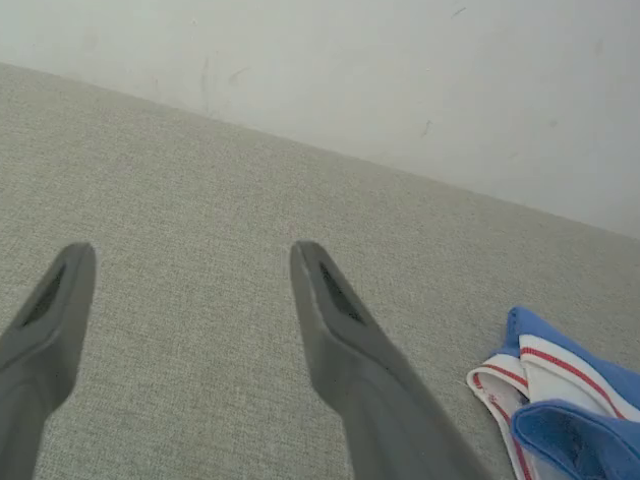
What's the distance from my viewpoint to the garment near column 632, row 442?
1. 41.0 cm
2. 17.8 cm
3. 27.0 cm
3.
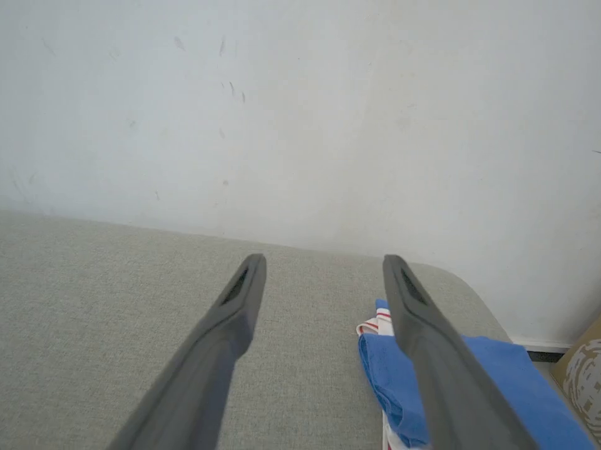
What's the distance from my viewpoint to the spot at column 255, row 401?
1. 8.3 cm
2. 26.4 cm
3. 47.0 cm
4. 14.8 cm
2.
